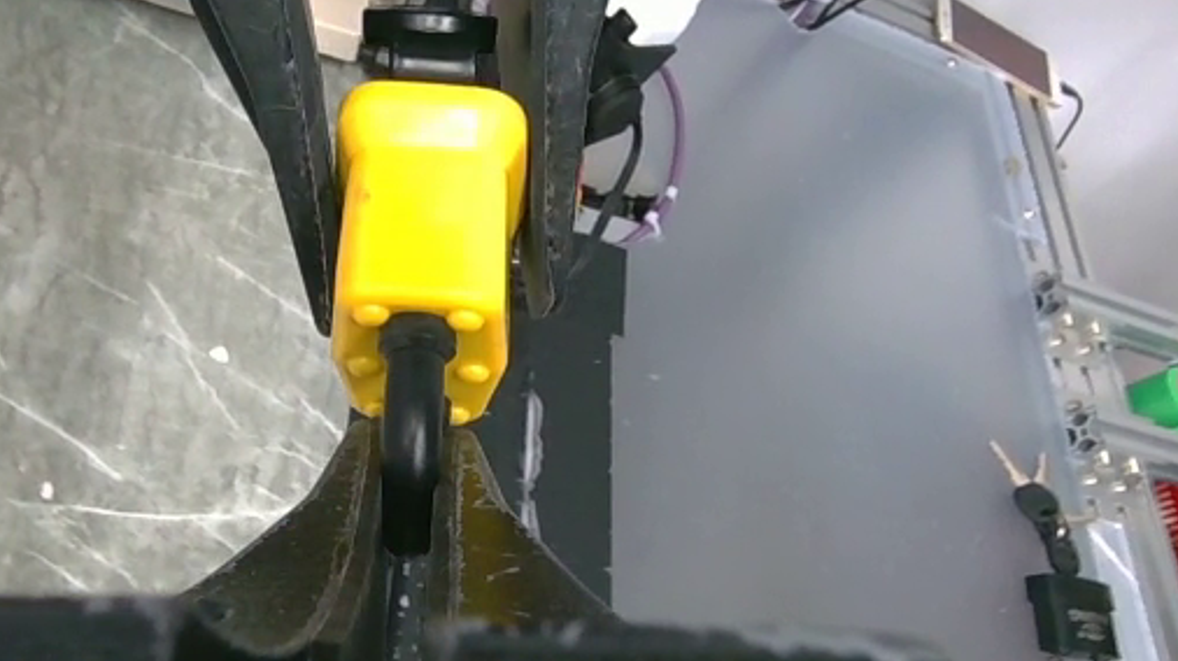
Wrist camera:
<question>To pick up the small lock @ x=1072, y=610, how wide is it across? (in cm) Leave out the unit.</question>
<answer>5</answer>
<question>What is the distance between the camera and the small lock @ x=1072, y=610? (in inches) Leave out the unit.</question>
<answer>23</answer>
